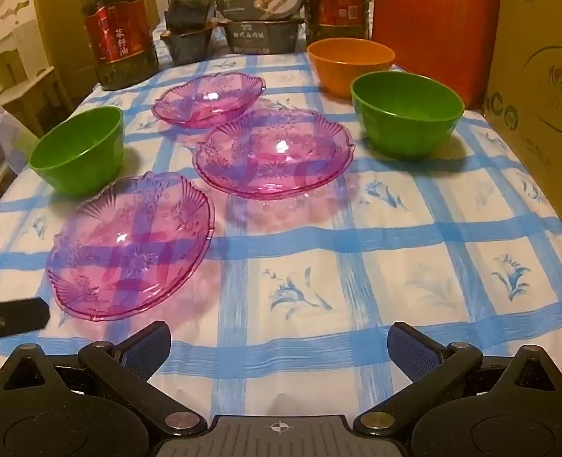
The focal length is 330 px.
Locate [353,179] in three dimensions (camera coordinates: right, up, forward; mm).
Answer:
(83, 57, 377)

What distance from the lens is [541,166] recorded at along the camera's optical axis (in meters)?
0.349

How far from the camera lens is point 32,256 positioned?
33.0 cm

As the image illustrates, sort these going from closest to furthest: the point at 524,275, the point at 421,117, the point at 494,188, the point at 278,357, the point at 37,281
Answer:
the point at 278,357 < the point at 524,275 < the point at 37,281 < the point at 494,188 < the point at 421,117

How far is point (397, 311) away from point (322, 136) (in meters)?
0.241

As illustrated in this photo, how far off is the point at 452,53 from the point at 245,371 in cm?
58.4

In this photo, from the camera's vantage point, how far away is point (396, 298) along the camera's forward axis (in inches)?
10.59

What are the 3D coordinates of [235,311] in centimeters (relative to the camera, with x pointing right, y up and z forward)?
(-3.9, -7.0, 27.4)

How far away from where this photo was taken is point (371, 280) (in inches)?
11.13

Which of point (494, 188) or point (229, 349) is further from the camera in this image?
point (494, 188)

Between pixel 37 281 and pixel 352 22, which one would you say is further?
pixel 352 22

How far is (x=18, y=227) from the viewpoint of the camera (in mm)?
368

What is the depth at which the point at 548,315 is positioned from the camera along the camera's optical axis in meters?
0.233

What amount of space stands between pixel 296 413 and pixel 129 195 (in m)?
0.295

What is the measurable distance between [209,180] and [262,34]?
50.9 centimetres

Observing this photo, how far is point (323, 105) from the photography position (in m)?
0.507

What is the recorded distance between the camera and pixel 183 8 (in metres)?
0.598

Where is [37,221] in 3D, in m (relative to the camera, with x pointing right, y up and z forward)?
(-0.338, 0.014, 0.372)

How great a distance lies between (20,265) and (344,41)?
0.633m

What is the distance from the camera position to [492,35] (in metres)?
0.395

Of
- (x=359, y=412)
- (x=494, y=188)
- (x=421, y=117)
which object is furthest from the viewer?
(x=421, y=117)

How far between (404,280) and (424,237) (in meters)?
0.059

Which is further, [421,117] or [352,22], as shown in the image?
[352,22]
